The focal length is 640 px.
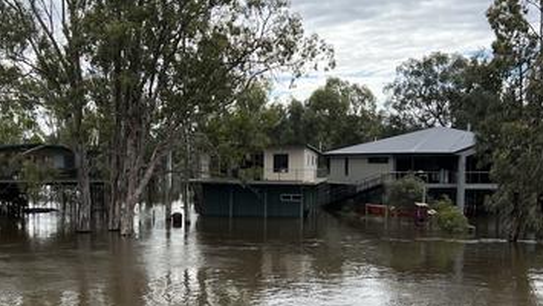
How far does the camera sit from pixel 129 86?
97.4ft

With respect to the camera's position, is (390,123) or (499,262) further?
(390,123)

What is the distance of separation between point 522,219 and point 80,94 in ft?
68.3

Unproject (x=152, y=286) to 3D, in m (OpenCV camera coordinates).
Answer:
(-3.39, 3.79, 18.03)

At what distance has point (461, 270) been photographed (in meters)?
22.6

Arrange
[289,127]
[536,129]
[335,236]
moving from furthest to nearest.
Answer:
[289,127] → [335,236] → [536,129]

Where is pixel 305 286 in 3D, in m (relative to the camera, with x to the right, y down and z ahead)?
(0.93, 3.81, 18.66)

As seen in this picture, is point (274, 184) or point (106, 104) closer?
point (106, 104)

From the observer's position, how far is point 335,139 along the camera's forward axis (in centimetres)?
6755

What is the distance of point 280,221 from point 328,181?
12229 millimetres

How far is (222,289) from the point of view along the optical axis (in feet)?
58.9

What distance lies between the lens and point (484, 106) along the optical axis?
30.0 meters

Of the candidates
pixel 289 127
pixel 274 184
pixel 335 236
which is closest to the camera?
pixel 335 236

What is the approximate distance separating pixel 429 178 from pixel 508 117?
17847mm

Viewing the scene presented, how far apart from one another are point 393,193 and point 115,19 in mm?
23082

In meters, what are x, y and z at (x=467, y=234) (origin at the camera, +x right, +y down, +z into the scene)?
(9.91, 4.15, 34.21)

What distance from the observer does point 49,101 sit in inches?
1193

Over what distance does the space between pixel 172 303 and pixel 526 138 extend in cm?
1785

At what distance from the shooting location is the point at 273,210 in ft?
142

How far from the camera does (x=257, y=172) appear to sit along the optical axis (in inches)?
1555

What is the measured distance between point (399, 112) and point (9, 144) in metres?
42.9

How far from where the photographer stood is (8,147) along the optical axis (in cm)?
4323

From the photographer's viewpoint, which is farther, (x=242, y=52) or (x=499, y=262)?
(x=242, y=52)
